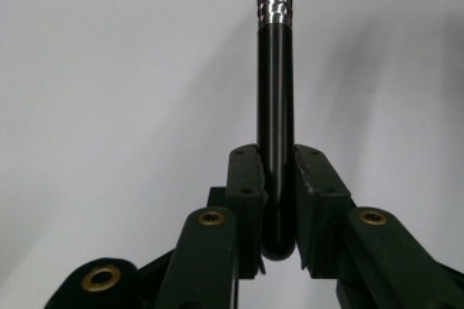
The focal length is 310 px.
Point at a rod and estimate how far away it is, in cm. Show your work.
Pixel: (275, 57)
Opposite edges: (258, 130), (292, 129)
Size in the image = sqrt((292 - 258)^2 + (130 - 129)^2) = 34 px
True size: about 1.1 cm
Distance from the camera = focal length * true size / size in the image = 310 * 1.1 / 34 = 10.0 cm
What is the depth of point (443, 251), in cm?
17.7
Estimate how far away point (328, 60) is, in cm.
27.7
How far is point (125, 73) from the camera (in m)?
0.255
